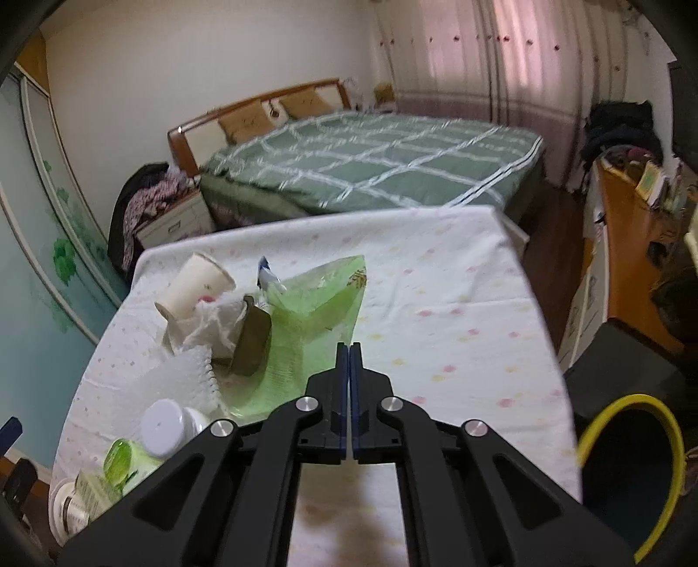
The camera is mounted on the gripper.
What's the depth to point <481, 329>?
~22.3 cm.
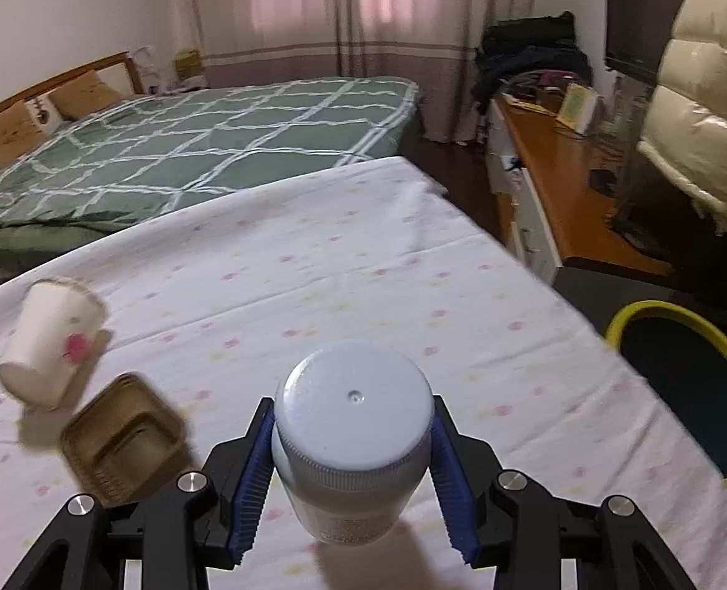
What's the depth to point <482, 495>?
~6.9 cm.
